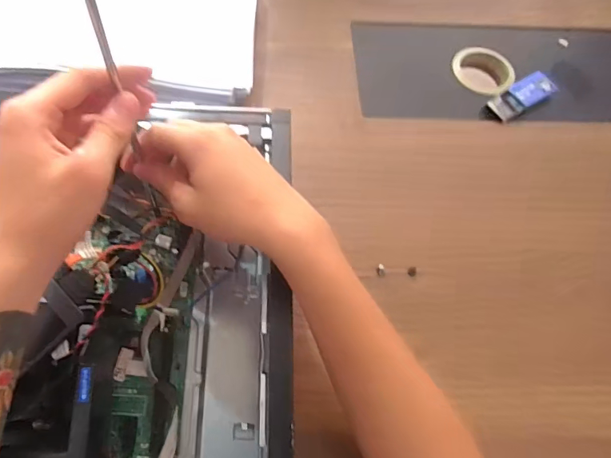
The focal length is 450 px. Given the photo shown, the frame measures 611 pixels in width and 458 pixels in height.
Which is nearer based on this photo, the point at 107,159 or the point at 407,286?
the point at 107,159

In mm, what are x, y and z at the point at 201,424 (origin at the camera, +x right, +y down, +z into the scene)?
(-83, 155, 344)

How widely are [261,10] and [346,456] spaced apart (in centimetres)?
49.4

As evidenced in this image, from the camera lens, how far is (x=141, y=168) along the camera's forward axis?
12.44 inches

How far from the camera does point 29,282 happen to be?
0.22 metres

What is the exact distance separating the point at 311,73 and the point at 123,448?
0.43m

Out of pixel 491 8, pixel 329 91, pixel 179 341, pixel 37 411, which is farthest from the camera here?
pixel 491 8

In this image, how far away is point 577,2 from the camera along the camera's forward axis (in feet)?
2.19

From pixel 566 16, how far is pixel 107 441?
0.74 metres

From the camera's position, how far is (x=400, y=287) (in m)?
0.45

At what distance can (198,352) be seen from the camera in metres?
0.37

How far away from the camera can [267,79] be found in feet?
1.69

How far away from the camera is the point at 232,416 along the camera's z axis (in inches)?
13.75

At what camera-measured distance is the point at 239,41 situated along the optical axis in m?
0.47

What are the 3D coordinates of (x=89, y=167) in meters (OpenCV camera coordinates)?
(-0.112, -0.032, 0.217)

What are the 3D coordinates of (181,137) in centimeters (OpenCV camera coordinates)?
(-8.2, -5.9, 28.6)

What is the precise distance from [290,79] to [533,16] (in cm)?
34.3

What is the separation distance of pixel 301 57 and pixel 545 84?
278mm

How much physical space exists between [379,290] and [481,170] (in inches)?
6.38

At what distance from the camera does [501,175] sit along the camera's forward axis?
0.48 metres

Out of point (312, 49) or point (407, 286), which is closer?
point (407, 286)

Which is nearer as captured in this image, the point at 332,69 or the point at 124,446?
the point at 124,446

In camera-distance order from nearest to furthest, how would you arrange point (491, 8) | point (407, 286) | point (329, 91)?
point (407, 286) → point (329, 91) → point (491, 8)
